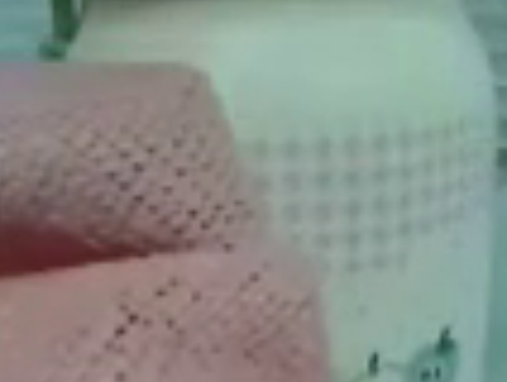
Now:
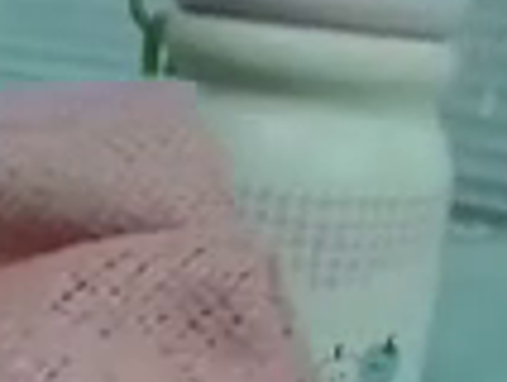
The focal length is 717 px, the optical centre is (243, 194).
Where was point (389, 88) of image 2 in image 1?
out of view
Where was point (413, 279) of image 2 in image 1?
[458, 213]
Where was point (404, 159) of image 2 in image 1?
[421, 68]
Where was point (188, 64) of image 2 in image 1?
out of view
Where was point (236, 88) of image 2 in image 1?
out of view
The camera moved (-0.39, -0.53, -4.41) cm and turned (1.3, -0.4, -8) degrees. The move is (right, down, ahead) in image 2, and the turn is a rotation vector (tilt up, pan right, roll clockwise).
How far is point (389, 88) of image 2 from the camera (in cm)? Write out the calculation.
In image 1: out of view, so can't triangulate
Depth by eye ~ 13.9 cm
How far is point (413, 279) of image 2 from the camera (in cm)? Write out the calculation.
In image 1: (458, 213)
Lens distortion: small
With the camera's turn undone = (458, 213) rotated by (-1.3, 0.4, 8) degrees = (458, 259)
Shift in x = 458 - 413 = 45 px
Pixels from centre = 458 - 243 = 215 px
Depth = (focal length * move right - pixels from centre * move ahead) / shift = (717 * (-0.39) - 215 * (-4.41)) / 45 = (-279.63 - (-948.15)) / 45 = 668.52 / 45 = 14.9 cm
